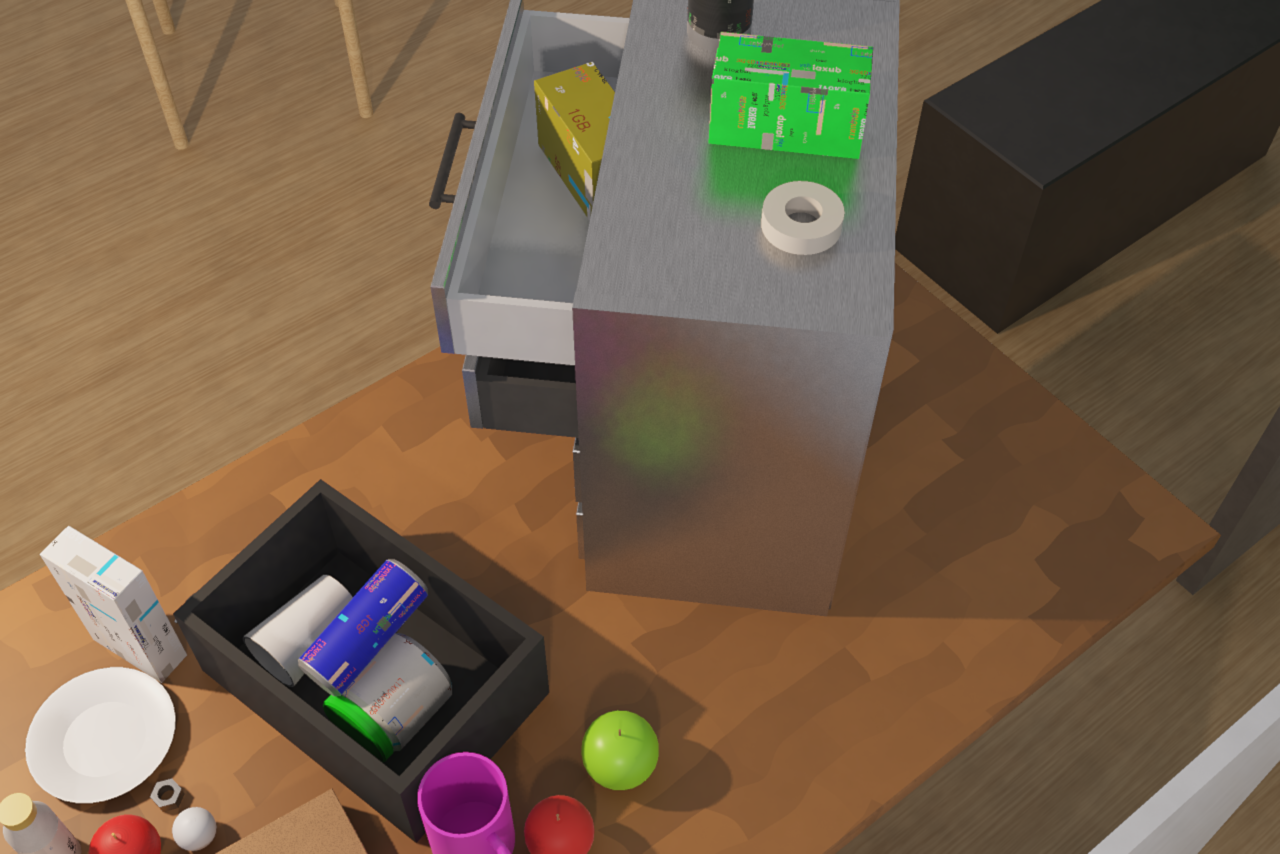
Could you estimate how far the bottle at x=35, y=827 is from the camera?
1.28 m
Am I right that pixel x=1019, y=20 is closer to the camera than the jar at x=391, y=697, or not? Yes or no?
no
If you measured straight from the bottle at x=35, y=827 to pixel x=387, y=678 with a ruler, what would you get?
0.33 m
